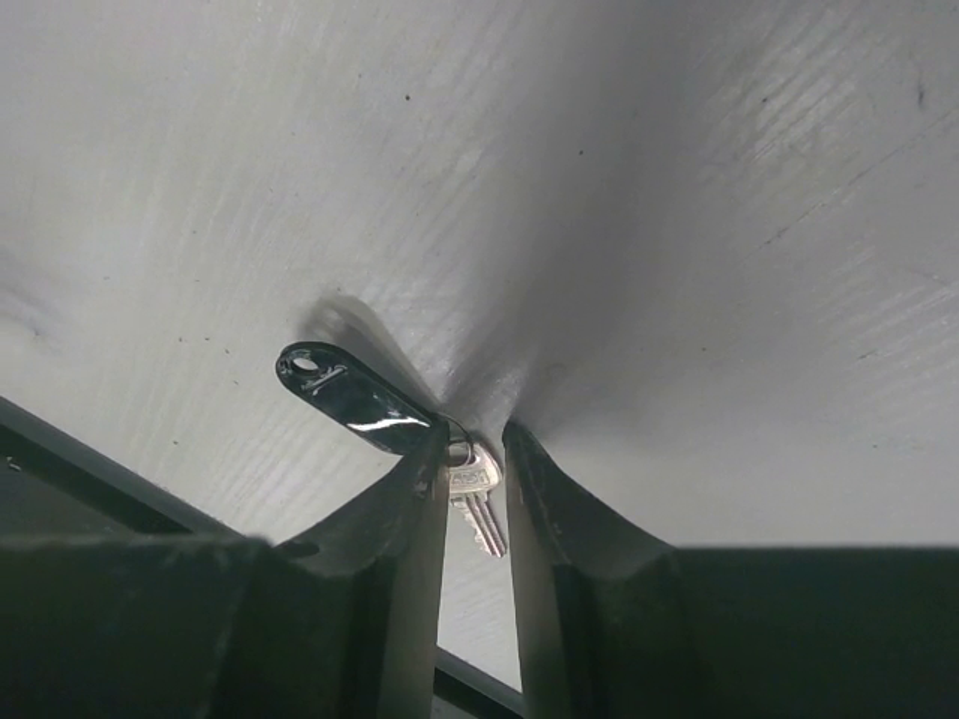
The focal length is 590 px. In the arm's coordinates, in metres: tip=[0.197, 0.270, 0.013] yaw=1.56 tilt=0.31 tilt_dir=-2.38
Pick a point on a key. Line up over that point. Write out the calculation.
Key: pixel (474, 478)
Spot straight below the gripper: (478, 429)
Offset right in the picture ≈ -0.001 m
Offset up in the picture ≈ -0.017 m
Picture right, in the arm's axes = (cos(yaw), sin(yaw)) = (cos(1.56), sin(1.56)) = (0.011, 1.000)
Picture up, in the arm's axes = (-sin(yaw), cos(yaw)) = (-1.000, 0.011)
Move = offset right * picture right + offset up * picture up = -0.001 * (0.011, 1.000) + (-0.017) * (-1.000, 0.011) = (0.017, -0.001) m
Target = tip + move = (0.197, 0.270) + (0.017, -0.001) = (0.214, 0.269) m
Length of the move = sqrt(0.017^2 + (-0.001)^2) = 0.017 m
Already lined up (within 0.02 m)? 0.017 < 0.02, so yes
